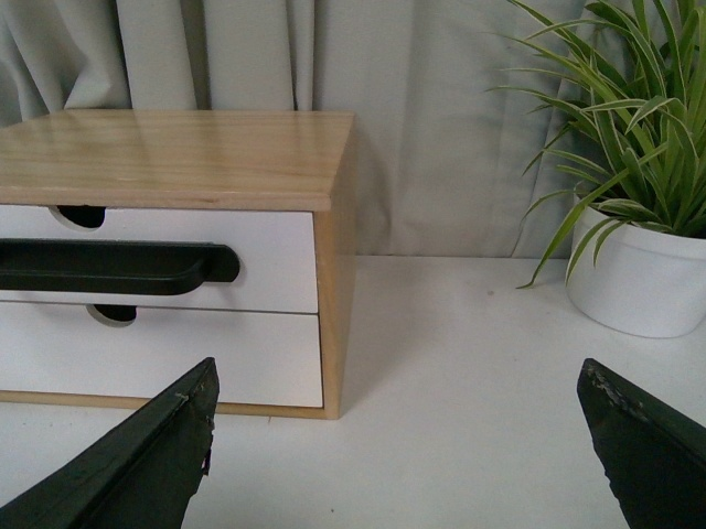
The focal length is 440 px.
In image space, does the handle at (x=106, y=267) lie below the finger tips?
no
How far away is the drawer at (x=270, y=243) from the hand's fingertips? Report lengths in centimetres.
20.4 cm
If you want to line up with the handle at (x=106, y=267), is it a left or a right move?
left
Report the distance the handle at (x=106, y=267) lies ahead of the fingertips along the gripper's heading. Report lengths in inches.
6.7 in
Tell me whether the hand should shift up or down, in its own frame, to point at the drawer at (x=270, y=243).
down
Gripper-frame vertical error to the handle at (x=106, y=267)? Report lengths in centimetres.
down 7.0 cm
